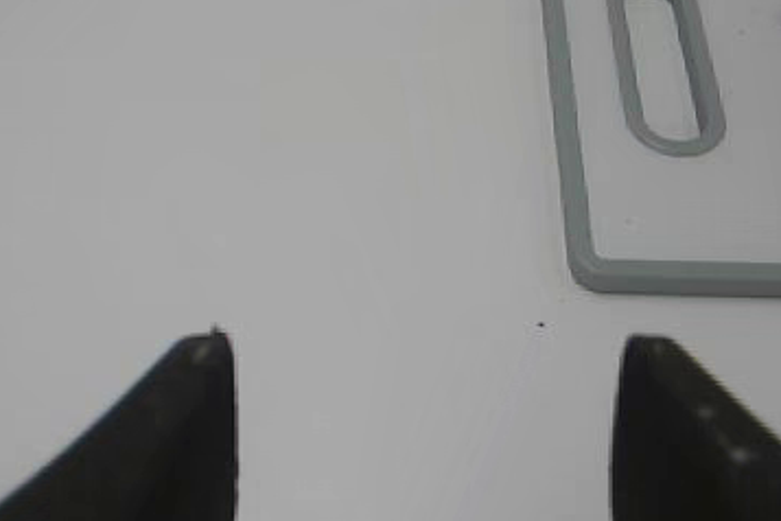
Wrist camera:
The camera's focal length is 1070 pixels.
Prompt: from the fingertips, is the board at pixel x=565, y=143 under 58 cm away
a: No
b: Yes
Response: b

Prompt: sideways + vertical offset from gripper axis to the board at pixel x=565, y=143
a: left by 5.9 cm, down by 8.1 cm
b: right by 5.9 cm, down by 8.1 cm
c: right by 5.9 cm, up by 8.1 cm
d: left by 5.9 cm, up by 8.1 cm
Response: b

